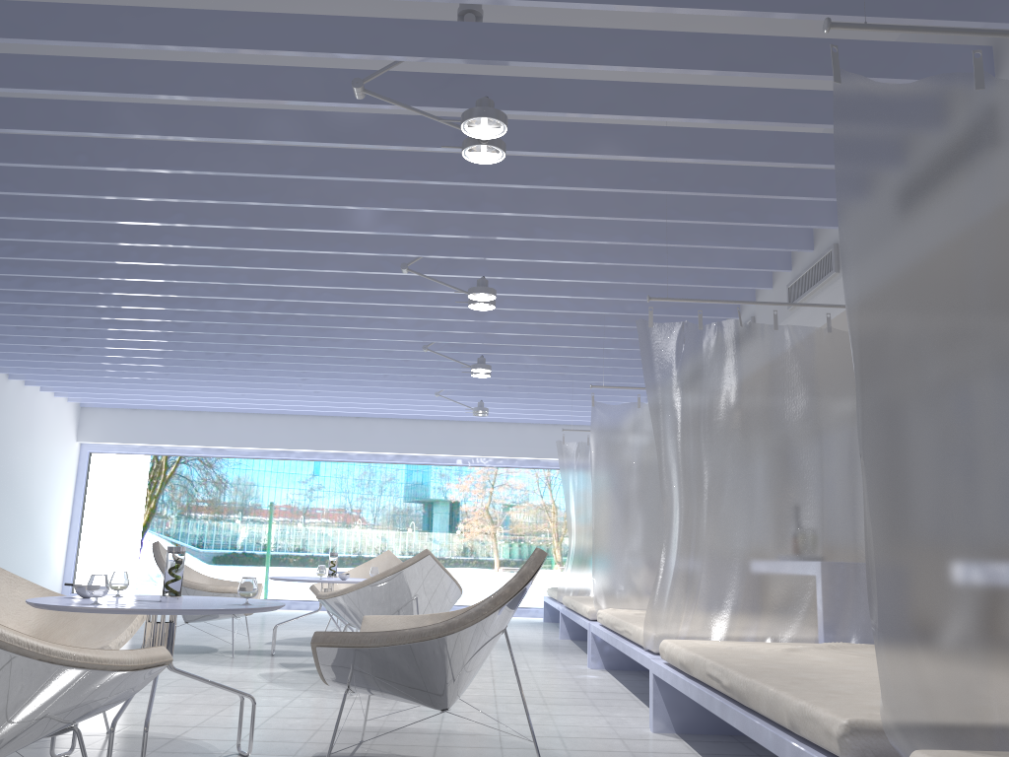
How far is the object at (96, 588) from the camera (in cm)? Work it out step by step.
Edge pixels: (97, 574), (97, 603)
True span ≈ 9.1 cm
Span in the image = 603 - 574 = 29 px
Focal length ≈ 870 px
Distance = focal length · true span / span in the image = 870 · 9.1 / 29 = 273.0 cm
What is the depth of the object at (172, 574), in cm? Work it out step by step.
Edge pixels: (176, 545), (169, 596)
True span ≈ 17.5 cm
Span in the image = √((176 - 169)² + (596 - 545)²) = 51 px
Distance = focal length · true span / span in the image = 870 · 17.5 / 51 = 298.5 cm
